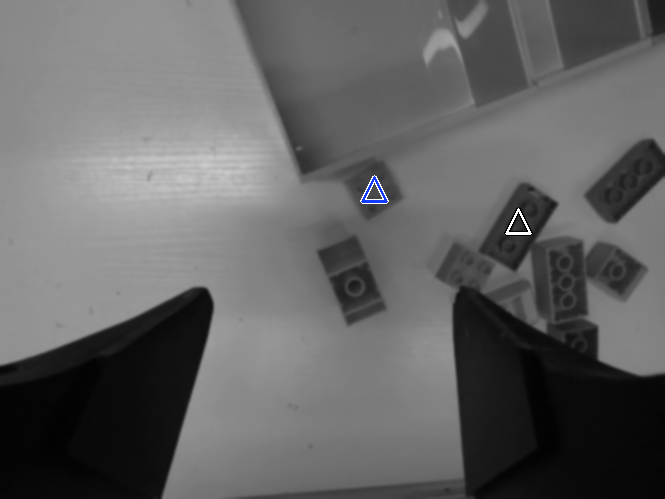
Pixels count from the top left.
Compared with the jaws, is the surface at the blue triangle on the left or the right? Right
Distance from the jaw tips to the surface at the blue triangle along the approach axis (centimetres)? 14.0 centimeters
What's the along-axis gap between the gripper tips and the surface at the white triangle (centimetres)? 14.0 centimeters
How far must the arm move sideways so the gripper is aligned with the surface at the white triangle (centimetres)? Right 15.0 centimeters
